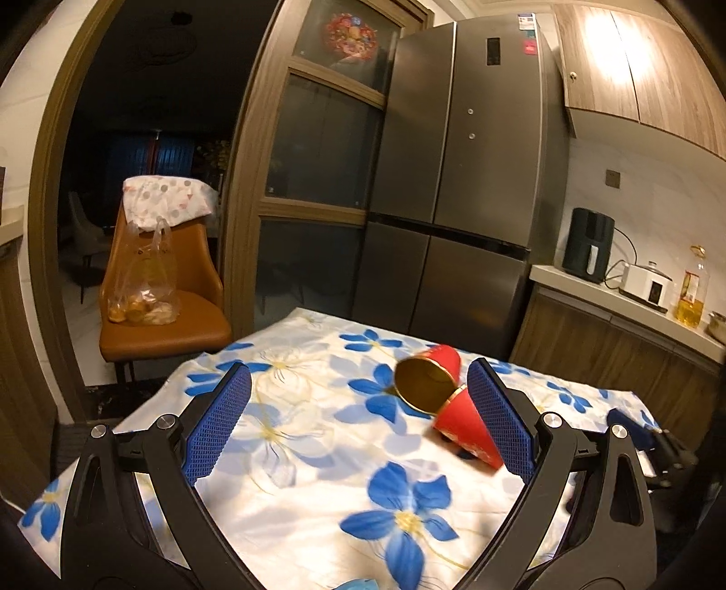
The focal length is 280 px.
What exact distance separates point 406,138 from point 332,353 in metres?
0.972

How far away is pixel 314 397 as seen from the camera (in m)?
0.273

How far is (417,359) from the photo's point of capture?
286 millimetres

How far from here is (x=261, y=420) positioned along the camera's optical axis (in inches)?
8.71

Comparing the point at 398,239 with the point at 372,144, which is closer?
the point at 398,239

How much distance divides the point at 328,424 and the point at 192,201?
40.17 inches

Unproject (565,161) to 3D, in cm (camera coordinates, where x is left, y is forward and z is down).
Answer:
(-96.6, 93.1, -60.0)

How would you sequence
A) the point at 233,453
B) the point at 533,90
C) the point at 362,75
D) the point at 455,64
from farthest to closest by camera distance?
the point at 362,75
the point at 455,64
the point at 533,90
the point at 233,453

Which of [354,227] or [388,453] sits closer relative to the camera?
[388,453]

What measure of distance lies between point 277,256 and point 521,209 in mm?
900

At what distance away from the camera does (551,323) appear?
773 mm

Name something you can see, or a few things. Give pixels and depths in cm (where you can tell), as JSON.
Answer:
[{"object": "plastic bag", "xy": [143, 290], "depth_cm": 62.1}, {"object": "counter", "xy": [635, 312]}, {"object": "steel fridge", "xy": [458, 191], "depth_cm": 86.2}, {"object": "oil bottle", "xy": [692, 295]}, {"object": "black appliance", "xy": [589, 245], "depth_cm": 83.7}, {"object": "white cooker", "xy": [646, 283]}]

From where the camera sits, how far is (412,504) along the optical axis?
16.0 centimetres

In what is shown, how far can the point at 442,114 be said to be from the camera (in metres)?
0.861

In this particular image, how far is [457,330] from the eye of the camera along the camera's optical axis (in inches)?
36.34

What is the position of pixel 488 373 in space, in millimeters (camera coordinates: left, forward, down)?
(-49, 94, 32)

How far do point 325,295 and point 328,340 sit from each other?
35.49 inches

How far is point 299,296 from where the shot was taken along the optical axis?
3.973 ft
